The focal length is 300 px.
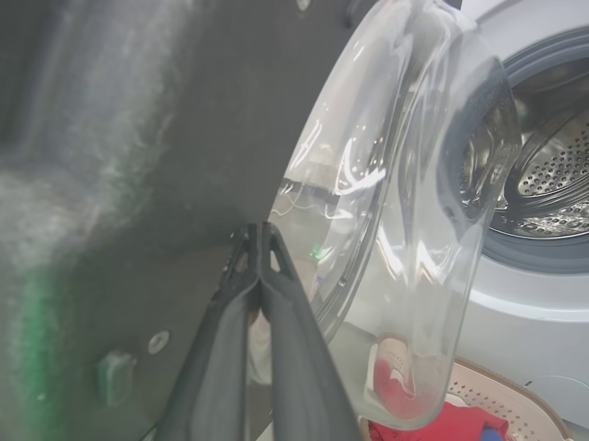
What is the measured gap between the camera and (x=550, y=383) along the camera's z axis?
55.8cm

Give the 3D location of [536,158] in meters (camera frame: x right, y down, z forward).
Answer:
(0.563, -0.145, 0.718)

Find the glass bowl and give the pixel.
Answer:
[404,214]

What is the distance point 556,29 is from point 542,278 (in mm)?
353

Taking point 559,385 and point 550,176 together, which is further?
point 550,176

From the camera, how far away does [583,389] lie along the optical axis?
53.8 cm

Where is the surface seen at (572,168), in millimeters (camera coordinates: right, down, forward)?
(630, -118, 698)

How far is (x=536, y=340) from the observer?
0.522m

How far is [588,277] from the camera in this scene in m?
0.461

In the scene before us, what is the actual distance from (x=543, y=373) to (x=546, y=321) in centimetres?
13.1

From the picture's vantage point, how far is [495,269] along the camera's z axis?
50.6cm

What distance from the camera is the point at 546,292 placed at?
495mm

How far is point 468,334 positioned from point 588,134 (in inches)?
20.19

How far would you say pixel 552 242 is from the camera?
484mm

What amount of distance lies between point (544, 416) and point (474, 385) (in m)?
0.100

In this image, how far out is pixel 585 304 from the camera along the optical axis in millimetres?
480
